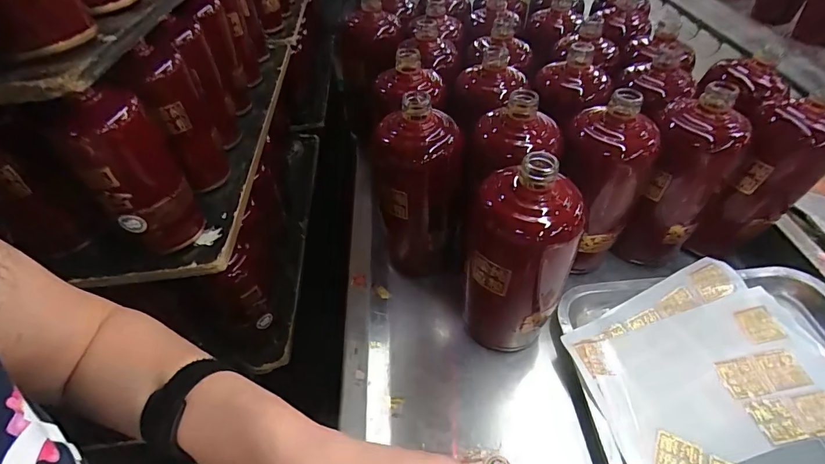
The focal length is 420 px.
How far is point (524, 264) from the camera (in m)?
0.306
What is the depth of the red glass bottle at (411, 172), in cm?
40.7
